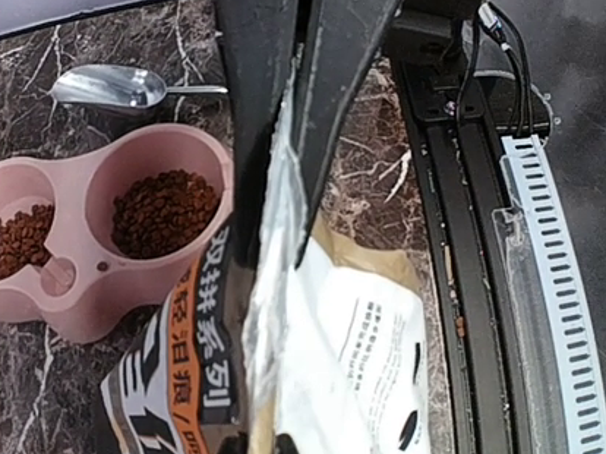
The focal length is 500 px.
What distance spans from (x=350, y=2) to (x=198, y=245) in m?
0.30

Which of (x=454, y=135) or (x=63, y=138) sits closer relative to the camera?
(x=454, y=135)

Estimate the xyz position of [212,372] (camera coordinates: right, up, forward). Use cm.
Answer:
(-2.3, -3.8, 12.5)

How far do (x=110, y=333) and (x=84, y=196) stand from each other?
118 millimetres

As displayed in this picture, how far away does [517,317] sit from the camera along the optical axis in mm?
373

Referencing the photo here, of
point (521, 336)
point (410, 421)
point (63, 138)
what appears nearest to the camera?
point (410, 421)

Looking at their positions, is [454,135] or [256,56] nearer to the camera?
[256,56]

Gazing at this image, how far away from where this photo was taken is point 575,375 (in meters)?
0.35

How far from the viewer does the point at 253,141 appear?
0.10m

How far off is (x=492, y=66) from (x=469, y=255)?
206 mm

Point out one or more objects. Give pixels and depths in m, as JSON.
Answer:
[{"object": "metal scoop", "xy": [113, 88], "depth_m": 0.450}, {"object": "pet food", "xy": [160, 211], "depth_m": 0.410}, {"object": "black rail", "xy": [479, 274], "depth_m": 0.394}]

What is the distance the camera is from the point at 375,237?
0.42 meters

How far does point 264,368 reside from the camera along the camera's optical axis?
8.1 cm

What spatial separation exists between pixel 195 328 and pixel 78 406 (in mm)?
305

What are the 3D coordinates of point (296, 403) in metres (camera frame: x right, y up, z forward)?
(-0.001, -0.044, 0.121)

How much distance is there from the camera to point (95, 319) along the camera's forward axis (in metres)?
0.38

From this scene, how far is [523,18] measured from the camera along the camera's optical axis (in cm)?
51.0

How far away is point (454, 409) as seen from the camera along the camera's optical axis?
353 millimetres
